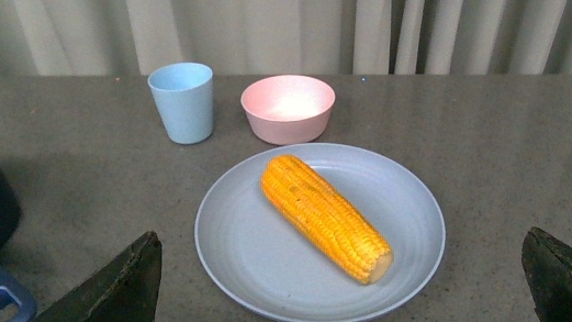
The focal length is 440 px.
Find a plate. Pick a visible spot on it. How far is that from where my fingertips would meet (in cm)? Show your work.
Where the fingertips would meet: pixel (338, 241), depth ≈ 10.0 cm
Plate: pixel (254, 254), depth ≈ 38.9 cm
Ahead = object depth - fingertip depth = 38.9 - 10.0 = 28.9 cm
Right of the fingertips ≈ -5.3 cm
Down from the fingertips ≈ 7.6 cm
Straight-line distance = √(ahead² + right² + down²) = √(28.9² + (-5.3)² + 7.6²) = 30.3 cm
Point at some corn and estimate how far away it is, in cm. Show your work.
Position in the image: (310, 203)
Edges: (308, 237), (345, 197)
Span in the image = √((345 - 308)² + (237 - 197)²) = 54 px
Real span ≈ 4.8 cm
Depth = focal length × real span / span in the image = 440 × 4.8 / 54 = 39.1 cm
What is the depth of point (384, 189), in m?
0.45
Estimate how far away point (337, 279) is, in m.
0.37
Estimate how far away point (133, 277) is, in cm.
8.4
